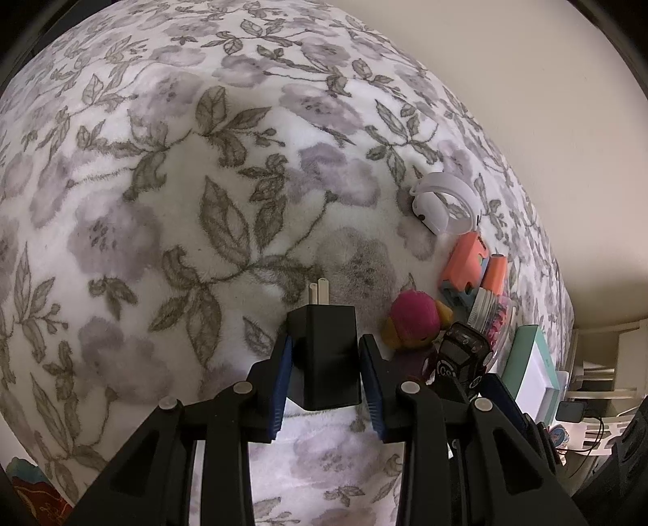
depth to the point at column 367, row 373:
9.6 centimetres.
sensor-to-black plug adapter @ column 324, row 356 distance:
10.8 centimetres.
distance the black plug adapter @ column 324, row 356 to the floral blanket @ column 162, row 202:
12.8 centimetres.
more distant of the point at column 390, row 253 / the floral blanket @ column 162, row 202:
The point at column 390, row 253.
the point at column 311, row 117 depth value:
17.3 centimetres.
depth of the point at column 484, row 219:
24.0 centimetres.
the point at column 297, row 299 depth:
14.8 centimetres.
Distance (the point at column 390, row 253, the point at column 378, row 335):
6.0 centimetres.
